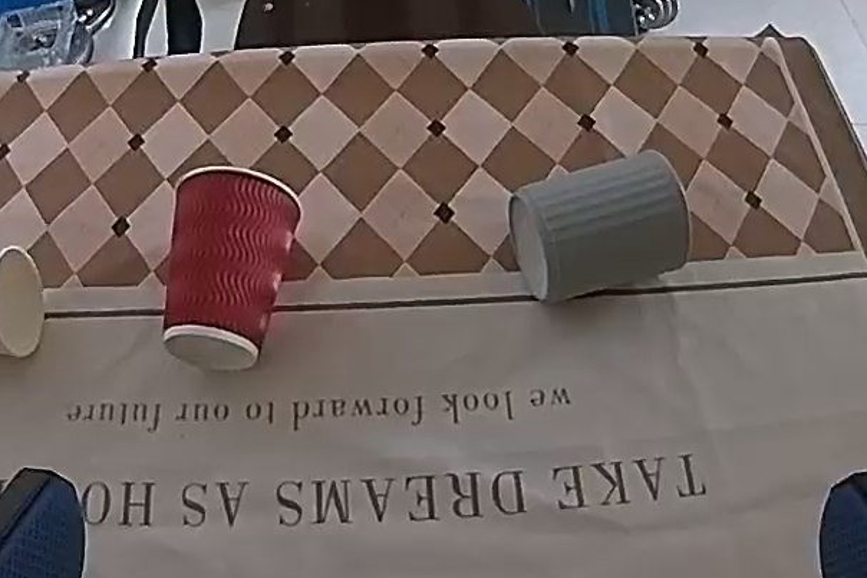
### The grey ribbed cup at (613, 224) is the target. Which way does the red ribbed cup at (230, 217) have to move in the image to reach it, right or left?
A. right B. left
A.

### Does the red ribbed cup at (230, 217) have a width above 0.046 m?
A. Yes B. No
A.

